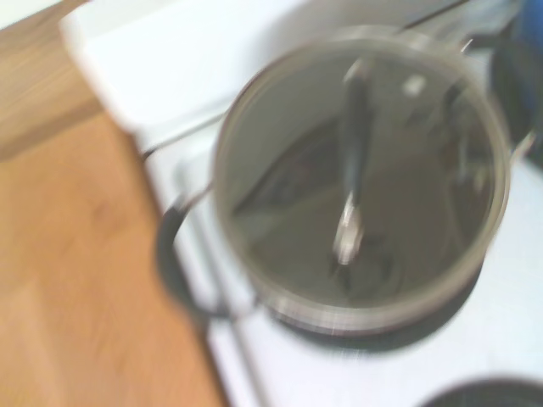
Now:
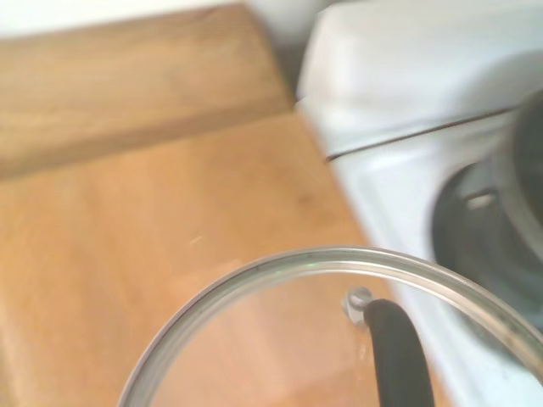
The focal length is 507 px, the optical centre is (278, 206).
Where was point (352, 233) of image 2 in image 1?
[145, 237]
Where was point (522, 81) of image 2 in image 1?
[328, 29]
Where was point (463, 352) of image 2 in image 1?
[257, 341]
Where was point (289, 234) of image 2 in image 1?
[82, 248]
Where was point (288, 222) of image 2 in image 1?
[81, 236]
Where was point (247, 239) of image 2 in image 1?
[41, 260]
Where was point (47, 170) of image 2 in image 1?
out of view
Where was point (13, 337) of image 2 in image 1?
out of view
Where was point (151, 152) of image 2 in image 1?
out of view
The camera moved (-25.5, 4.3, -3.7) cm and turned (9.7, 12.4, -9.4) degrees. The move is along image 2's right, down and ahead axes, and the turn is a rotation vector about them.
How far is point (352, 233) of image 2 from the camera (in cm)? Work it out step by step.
Same point in image 1: (145, 237)
Lens distortion: small
Corrected for the turn = (145, 237) rotated by (-9.7, -12.4, 9.4) degrees = (3, 297)
Disparity in x = 3 - 352 = -349 px
Pixels from centre = 3 - 278 = -275 px
Depth = (focal length * move right - pixels from centre * move ahead) / disparity = (507 * (-25.5) - (-275) * (-3.7)) / (-349) = (-12928.5 - 1017.5) / (-349) = -13946 / (-349) = 40.0 cm
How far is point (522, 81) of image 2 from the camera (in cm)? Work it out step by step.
Same point in image 1: (328, 29)
Lens distortion: small
Corrected for the turn = (328, 29) rotated by (-9.7, -12.4, 9.4) degrees = (238, 122)
Disparity in x = 238 - 522 = -284 px
Pixels from centre = 238 - 278 = -40 px
Depth = (focal length * move right - pixels from centre * move ahead) / disparity = (507 * (-25.5) - (-40) * (-3.7)) / (-284) = (-12928.5 - 148) / (-284) = -13076.5 / (-284) = 46.0 cm
